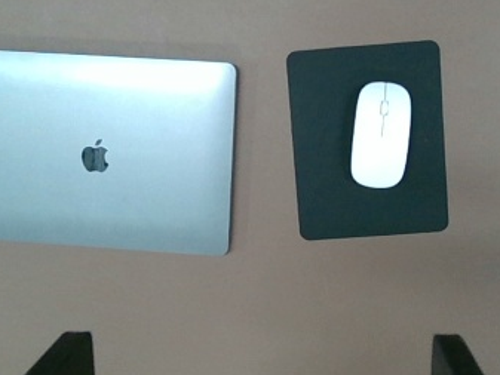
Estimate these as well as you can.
**Which should a helper touch first if told to work through the objects from right to left in this photo, the white mouse or the apple logo?**
The white mouse

**If this image were projected onto a see-through screen, is the white mouse on the left or right for viewers behind the screen?**
Left

**If the apple logo were knocked straight sideways toward the closer of the photo's left and right edges, which edge would it head for, left or right?**
Left

